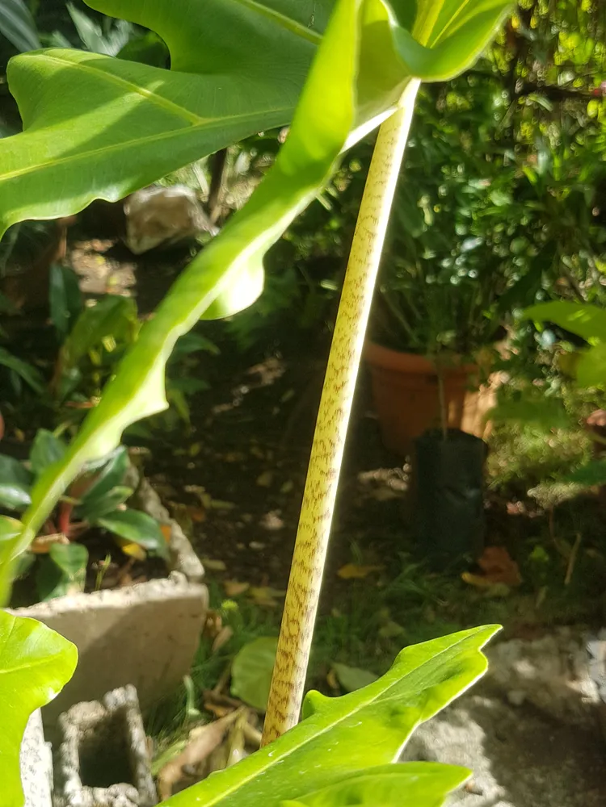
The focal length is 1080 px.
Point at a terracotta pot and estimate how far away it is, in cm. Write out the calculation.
Position in the image: (422, 397)
Opposite edges: (373, 386), (490, 408)
Span in the image = sqrt((490 - 373)^2 + (408 - 386)^2) = 119 px
Actual span: about 26.2 cm
Depth = focal length * actual span / span in the image = 1080 * 26.2 / 119 = 237.8 cm
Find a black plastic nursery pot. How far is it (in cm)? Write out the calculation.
Position in the image: (448, 495)
Opposite edges: (448, 431), (450, 562)
Span in the image = sqrt((450 - 448)^2 + (562 - 431)^2) = 131 px
Actual span: about 26.2 cm
Depth = focal length * actual span / span in the image = 1080 * 26.2 / 131 = 216.0 cm
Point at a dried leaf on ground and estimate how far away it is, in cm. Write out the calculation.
Position in the image: (194, 753)
Opposite edges: (158, 792), (236, 710)
Span in the image = sqrt((236 - 158)^2 + (792 - 710)^2) = 113 px
Actual span: about 18.6 cm
Depth = focal length * actual span / span in the image = 1080 * 18.6 / 113 = 177.8 cm
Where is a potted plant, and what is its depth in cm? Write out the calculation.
Position in the image: (443, 272)
Opposite edges: (408, 453), (466, 78)
Span in the image = sqrt((466 - 408)^2 + (453 - 78)^2) = 379 px
Actual span: about 78.7 cm
Depth = focal length * actual span / span in the image = 1080 * 78.7 / 379 = 224.3 cm
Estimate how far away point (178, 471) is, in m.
2.449
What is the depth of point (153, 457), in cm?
247.9
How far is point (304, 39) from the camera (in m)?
1.171
